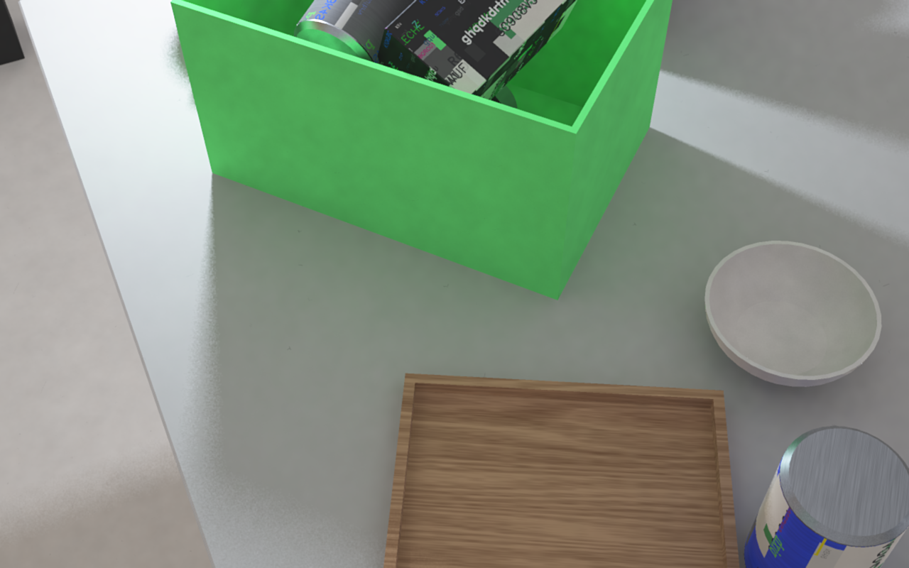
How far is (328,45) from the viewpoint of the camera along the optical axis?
2.586ft

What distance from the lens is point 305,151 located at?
849mm

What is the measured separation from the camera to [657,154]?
93.6 centimetres

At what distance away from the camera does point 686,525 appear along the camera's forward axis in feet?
2.396

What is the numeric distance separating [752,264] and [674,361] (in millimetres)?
94

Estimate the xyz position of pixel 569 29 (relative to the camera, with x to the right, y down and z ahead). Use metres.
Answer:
(0.091, -0.202, 0.911)

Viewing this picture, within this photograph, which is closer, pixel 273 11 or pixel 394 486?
pixel 394 486

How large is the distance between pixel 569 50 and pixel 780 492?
16.93 inches

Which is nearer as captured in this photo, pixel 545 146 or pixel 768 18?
pixel 545 146

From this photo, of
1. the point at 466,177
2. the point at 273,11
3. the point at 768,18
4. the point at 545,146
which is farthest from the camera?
the point at 768,18

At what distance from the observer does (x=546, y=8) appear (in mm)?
779

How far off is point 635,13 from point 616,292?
21.3 cm

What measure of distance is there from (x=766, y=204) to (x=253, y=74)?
1.332ft

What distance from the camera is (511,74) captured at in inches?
32.67

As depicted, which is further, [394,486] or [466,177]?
[466,177]

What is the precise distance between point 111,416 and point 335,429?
1.042 metres

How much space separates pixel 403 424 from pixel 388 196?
0.581ft

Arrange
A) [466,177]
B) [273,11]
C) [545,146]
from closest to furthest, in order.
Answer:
1. [545,146]
2. [466,177]
3. [273,11]

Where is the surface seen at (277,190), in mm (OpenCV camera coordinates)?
(-139, -73, 903)

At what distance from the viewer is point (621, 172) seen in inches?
35.64

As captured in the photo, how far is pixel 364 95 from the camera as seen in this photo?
773 millimetres

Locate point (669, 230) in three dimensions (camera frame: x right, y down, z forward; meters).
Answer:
(0.165, -0.041, 0.886)

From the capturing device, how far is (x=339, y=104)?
79.1 cm
